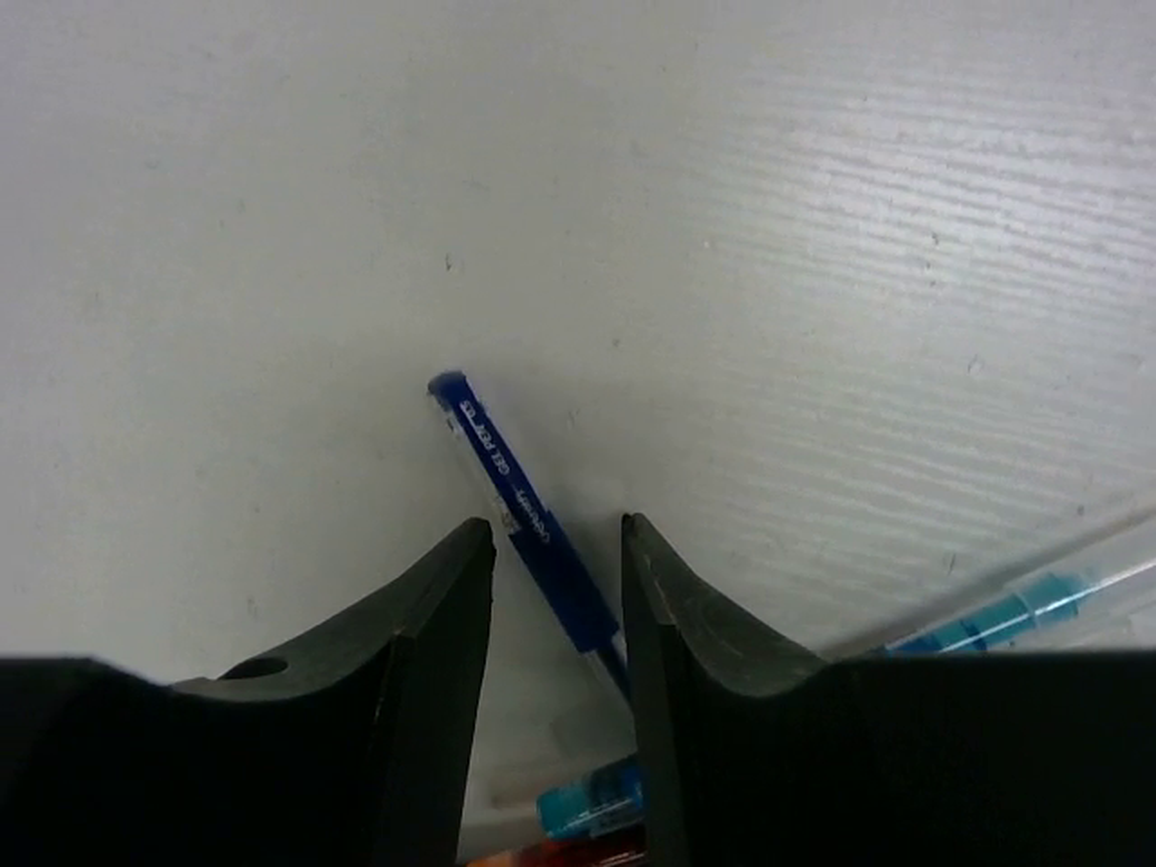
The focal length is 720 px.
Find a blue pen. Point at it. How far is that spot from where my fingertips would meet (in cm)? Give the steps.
Where the fingertips would meet: pixel (556, 531), depth ≈ 14.9 cm
Blue pen: pixel (535, 533), depth ≈ 15.0 cm
Ahead = object depth - fingertip depth = 15.0 - 14.9 = 0.1 cm
Right of the fingertips ≈ -0.4 cm
Down from the fingertips ≈ 0.1 cm
Distance = √(ahead² + right² + down²) = √(0.1² + (-0.4)² + 0.1²) = 0.4 cm
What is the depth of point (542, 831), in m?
0.16
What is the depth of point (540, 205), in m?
0.15
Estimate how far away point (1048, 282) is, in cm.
13.3
